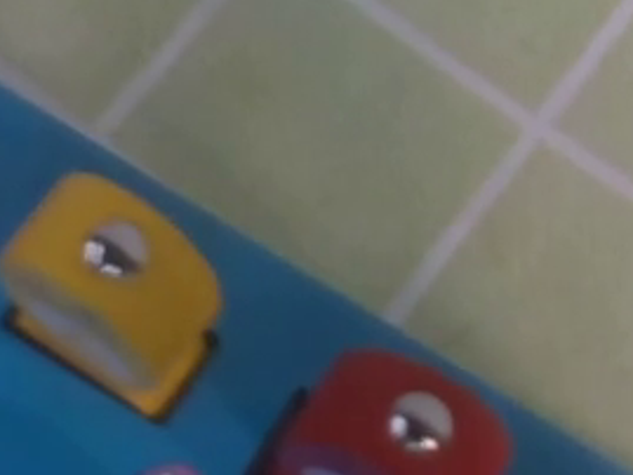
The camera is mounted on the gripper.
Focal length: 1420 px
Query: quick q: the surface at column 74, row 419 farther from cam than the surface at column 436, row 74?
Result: no
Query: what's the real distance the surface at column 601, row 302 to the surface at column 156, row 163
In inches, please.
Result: The distance is about 2.5 in.
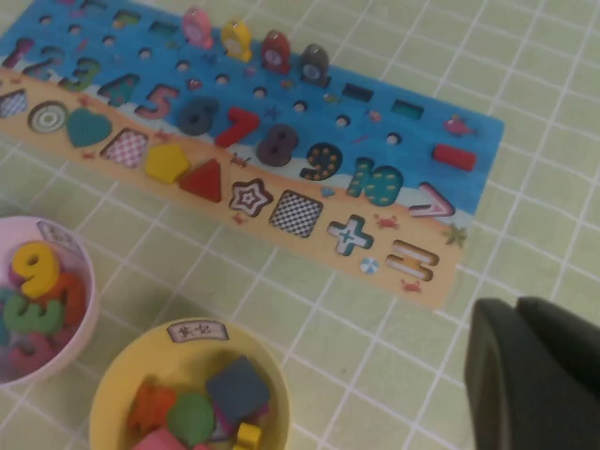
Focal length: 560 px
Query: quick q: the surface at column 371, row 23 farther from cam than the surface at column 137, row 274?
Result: yes
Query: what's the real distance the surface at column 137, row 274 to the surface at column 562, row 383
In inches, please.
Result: The distance is about 15.3 in.
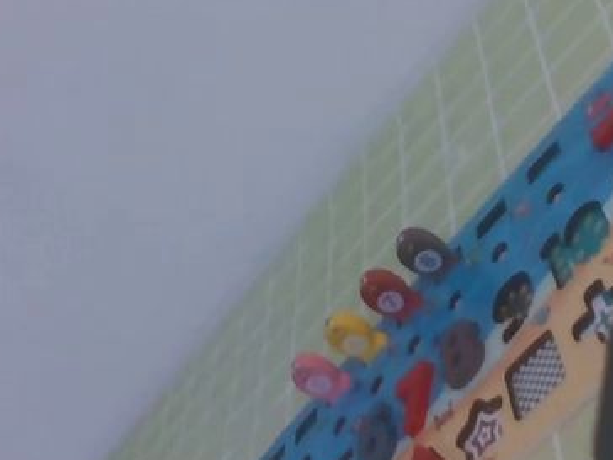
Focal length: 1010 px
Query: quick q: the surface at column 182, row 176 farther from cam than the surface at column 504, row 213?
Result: yes
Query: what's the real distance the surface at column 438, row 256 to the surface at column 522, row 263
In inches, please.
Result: The distance is about 2.8 in.
